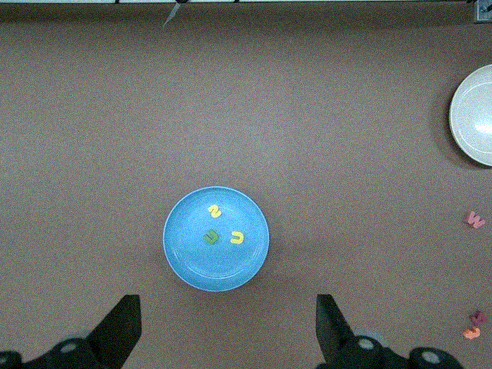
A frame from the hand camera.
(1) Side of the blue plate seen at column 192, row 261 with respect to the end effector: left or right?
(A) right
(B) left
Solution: B
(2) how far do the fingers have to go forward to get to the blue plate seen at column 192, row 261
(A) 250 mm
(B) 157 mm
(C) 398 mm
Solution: C
